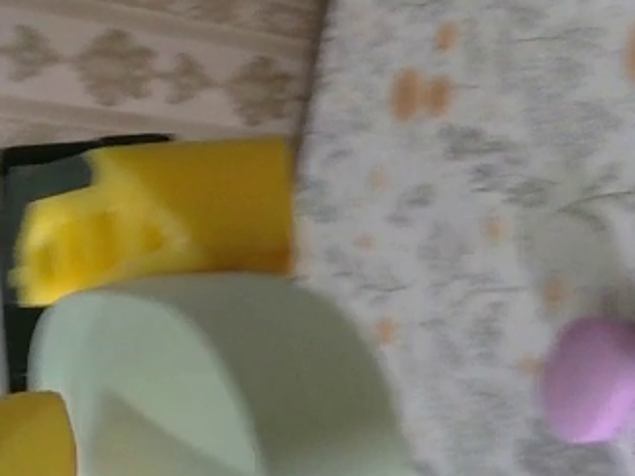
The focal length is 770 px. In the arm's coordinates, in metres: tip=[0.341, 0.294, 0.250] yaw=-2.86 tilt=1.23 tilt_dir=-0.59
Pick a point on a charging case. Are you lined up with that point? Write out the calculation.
Charging case: pixel (212, 449)
Where the gripper would land if it went straight down: (364, 424)
Error right in the picture ≈ 0.003 m
Error up in the picture ≈ -0.002 m
Picture right, in the arm's axes = (cos(yaw), sin(yaw)) = (cos(-2.86), sin(-2.86)) = (-0.961, -0.278)
Picture up, in the arm's axes = (-sin(yaw), cos(yaw)) = (0.278, -0.961)
Move = error right * picture right + error up * picture up = 0.003 * (-0.961, -0.278) + (-0.002) * (0.278, -0.961) = (-0.003, 0.001) m
New position = tip + move = (0.341, 0.294) + (-0.003, 0.001) = (0.338, 0.295) m
Distance to move = sqrt((-0.003)^2 + 0.001^2) = 0.003 m
Lined up (within 0.02 m)? 0.003 < 0.02, so yes
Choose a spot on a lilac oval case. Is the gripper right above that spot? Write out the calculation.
Lilac oval case: pixel (594, 377)
Where the gripper would land if it went straight down: (364, 424)
Error right in the picture ≈ -0.168 m (measured in the arm's xy plane; from this camera angle, the point appears right of the landing spot)
Error up in the picture ≈ 0.018 m
Picture right, in the arm's axes = (cos(yaw), sin(yaw)) = (cos(-2.86), sin(-2.86)) = (-0.961, -0.278)
Picture up, in the arm's axes = (-sin(yaw), cos(yaw)) = (0.278, -0.961)
Move = error right * picture right + error up * picture up = -0.168 * (-0.961, -0.278) + 0.018 * (0.278, -0.961) = (0.166, 0.029) m
New position = tip + move = (0.341, 0.294) + (0.166, 0.029) = (0.507, 0.323) m
Distance to move = sqrt(0.166^2 + 0.029^2) = 0.169 m
Lined up (within 0.02 m)? 0.169 >= 0.02, so no
